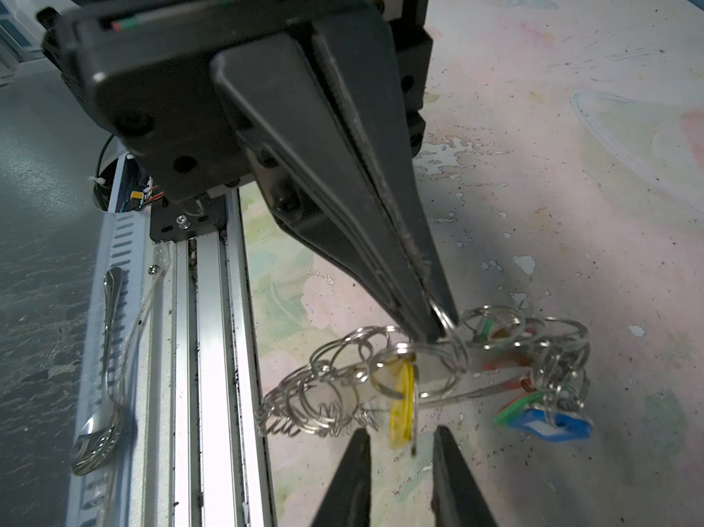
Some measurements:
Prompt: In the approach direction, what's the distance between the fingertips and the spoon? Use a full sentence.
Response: Looking down the gripper's axis, the fingertips are behind the spoon by 9.5 centimeters.

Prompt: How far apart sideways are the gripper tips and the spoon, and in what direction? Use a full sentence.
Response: I need to move sideways to line up with the spoon, and the move is 21.0 centimeters left.

